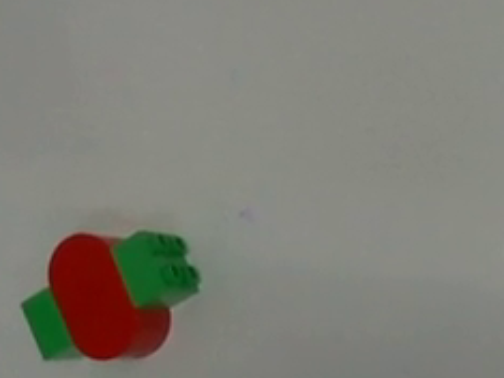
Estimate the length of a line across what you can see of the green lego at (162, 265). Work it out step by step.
Real size ≈ 3.1 cm
Edge pixels: (125, 281), (185, 256)
Apparent size = sqrt((185 - 125)^2 + (281 - 256)^2) = 65 px
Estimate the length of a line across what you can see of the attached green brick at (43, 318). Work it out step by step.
Real size ≈ 3.2 cm
Edge pixels: (34, 296), (61, 357)
Apparent size = sqrt((61 - 34)^2 + (357 - 296)^2) = 67 px
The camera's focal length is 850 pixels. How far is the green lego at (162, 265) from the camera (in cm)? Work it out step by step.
Depth = focal length * real size / apparent size = 850 * 3.1 / 65 = 40.5 cm
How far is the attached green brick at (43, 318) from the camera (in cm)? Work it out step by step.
Depth = focal length * real size / apparent size = 850 * 3.2 / 67 = 40.6 cm
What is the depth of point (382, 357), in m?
0.39
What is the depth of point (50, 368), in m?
0.44
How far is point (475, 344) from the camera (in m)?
0.37
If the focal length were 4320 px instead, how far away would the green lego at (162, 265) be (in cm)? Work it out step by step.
Depth = focal length * real size / apparent size = 4320 * 3.1 / 65 = 206.0 cm
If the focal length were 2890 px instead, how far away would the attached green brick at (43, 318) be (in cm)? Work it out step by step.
Depth = focal length * real size / apparent size = 2890 * 3.2 / 67 = 138.0 cm
